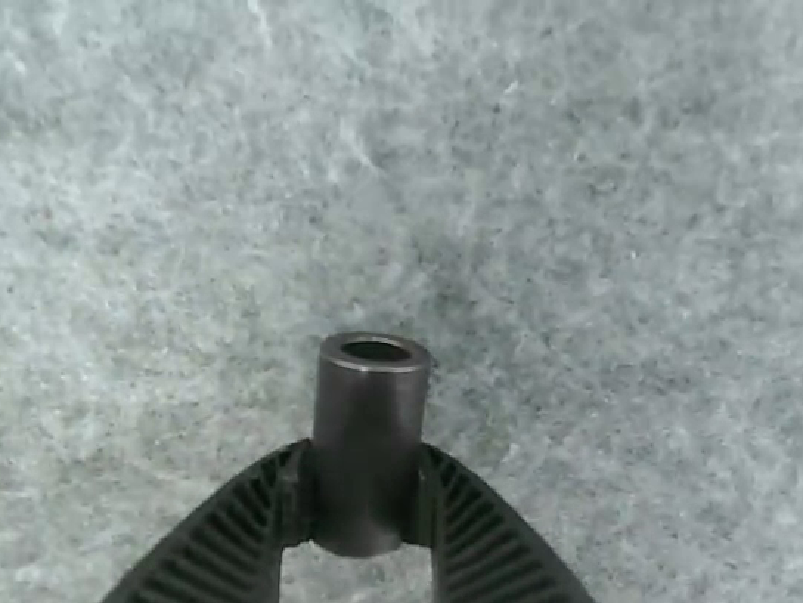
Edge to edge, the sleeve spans 20 millimetres.
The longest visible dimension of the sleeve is 40 millimetres.
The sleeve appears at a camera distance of 113 millimetres.
